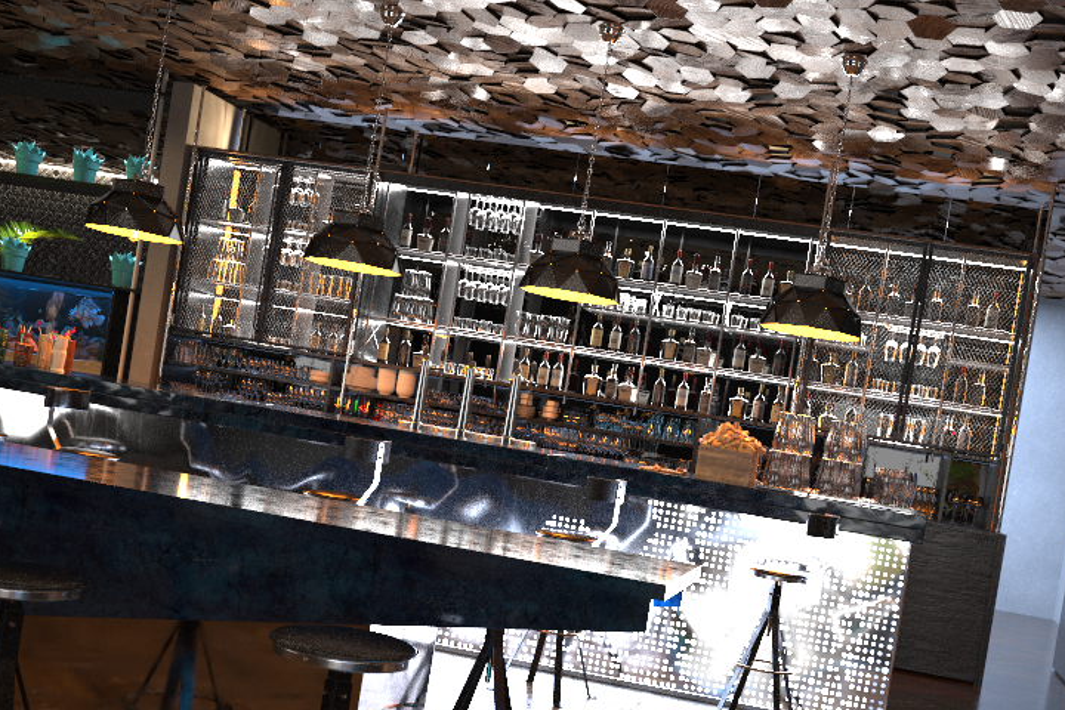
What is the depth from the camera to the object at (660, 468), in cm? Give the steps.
Edge pixels: (638, 466), (688, 469)
Actual size across the line of sight ≈ 27.4 cm
Size in the image = √((688 - 638)² + (469 - 466)²) = 50 px
Focal length ≈ 1310 px
Depth = focal length × actual size / size in the image = 1310 × 27.4 / 50 = 717.9 cm
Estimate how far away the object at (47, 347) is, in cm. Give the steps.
Edge pixels: (48, 323), (41, 370)
Actual size across the line of sight ≈ 29.8 cm
Size in the image = √((48 - 41)² + (370 - 323)²) = 48 px
Depth = focal length × actual size / size in the image = 1310 × 29.8 / 48 = 813.3 cm
